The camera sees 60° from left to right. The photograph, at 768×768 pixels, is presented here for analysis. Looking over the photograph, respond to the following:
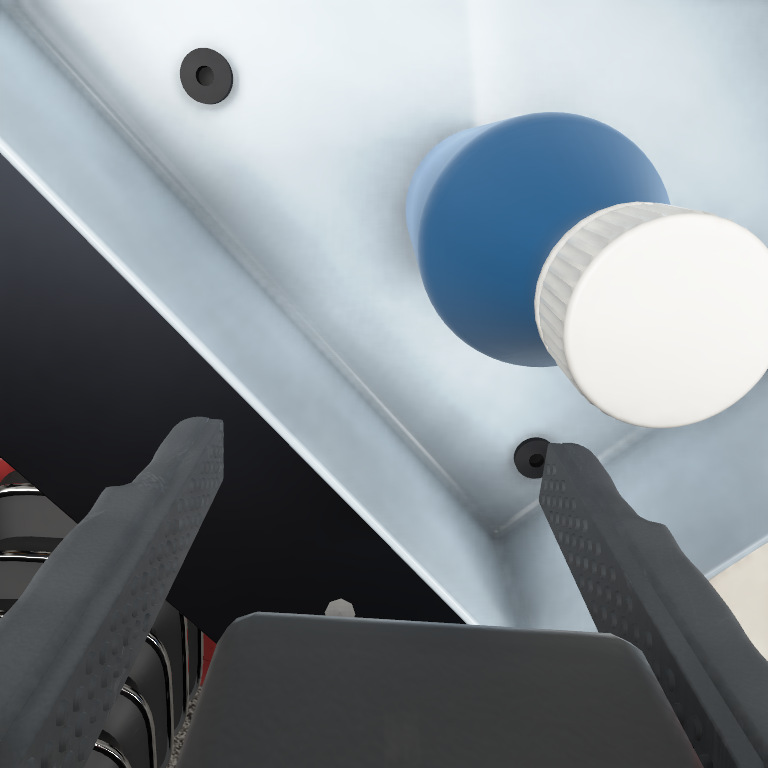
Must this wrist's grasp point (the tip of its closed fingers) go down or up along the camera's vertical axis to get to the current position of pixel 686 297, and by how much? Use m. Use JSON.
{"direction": "up", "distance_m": 0.032}

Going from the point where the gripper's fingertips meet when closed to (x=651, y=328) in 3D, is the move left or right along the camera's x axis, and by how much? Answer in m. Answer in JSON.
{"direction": "right", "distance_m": 0.040}

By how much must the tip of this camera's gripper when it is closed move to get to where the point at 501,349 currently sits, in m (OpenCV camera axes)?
(0.031, -0.028, 0.005)

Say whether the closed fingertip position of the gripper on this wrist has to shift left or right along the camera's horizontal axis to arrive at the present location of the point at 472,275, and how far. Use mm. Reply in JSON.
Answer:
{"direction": "right", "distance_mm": 21}

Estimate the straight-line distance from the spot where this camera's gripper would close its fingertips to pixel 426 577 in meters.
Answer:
0.100

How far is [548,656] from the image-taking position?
0.046 m

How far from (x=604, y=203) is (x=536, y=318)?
0.032 meters

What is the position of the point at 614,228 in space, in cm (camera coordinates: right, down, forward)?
(3.5, -2.4, 10.1)

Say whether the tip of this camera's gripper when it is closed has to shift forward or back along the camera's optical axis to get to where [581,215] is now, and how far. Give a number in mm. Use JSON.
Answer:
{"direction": "back", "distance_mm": 37}

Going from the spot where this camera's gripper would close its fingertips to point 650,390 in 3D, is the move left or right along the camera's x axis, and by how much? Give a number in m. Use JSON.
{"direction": "right", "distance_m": 0.042}

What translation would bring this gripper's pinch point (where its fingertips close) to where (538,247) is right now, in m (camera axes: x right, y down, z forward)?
(0.031, -0.047, -0.034)

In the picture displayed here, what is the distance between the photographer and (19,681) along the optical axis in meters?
0.080

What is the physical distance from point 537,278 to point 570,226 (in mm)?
12

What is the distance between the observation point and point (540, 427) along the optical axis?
34.4 cm

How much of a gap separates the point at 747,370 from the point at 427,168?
15.7 centimetres

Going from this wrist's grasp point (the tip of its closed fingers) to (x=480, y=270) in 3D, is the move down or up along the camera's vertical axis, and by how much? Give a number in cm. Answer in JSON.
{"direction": "up", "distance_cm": 4.6}

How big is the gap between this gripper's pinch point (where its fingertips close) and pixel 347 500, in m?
0.076

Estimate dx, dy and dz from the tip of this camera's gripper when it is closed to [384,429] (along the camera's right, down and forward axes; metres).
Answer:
(0.000, 0.003, 0.160)

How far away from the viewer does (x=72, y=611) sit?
9.3 centimetres

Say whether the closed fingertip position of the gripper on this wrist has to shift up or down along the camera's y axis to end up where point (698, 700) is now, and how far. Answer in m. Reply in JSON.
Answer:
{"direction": "down", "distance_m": 0.022}
